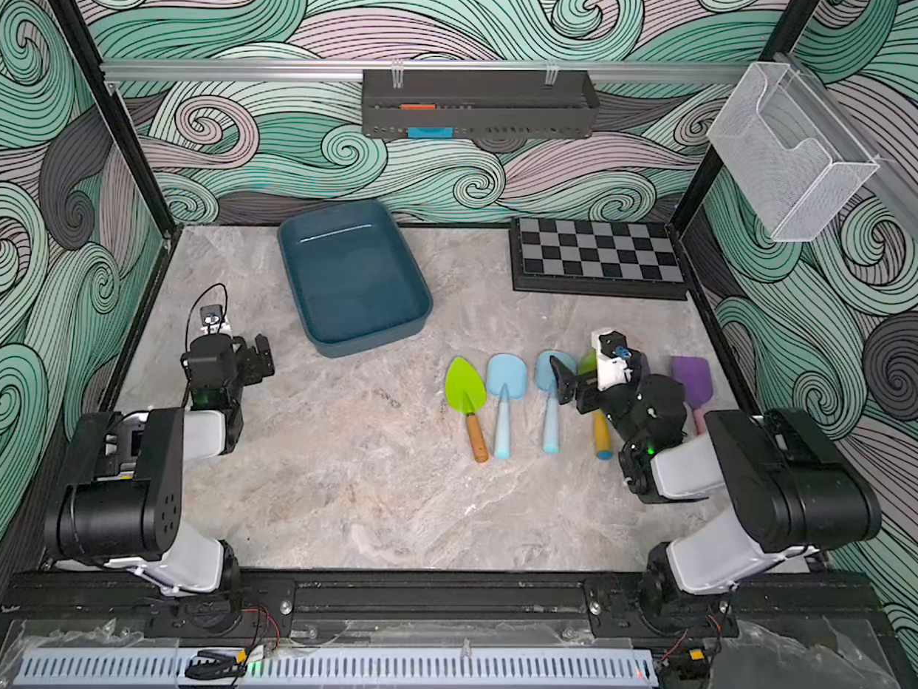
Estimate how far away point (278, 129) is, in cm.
109.0
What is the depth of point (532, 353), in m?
1.022
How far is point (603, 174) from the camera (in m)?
1.186
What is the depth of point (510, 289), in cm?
112.4
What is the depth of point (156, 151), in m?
1.137
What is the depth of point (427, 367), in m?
1.003
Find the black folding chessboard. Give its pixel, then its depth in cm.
(587, 257), 112.5 cm
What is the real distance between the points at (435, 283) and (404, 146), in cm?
29.3
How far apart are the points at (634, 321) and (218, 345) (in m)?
0.787
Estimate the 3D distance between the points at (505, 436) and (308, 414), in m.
0.341
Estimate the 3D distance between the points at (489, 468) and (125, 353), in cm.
74.4
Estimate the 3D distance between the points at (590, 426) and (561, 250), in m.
0.380
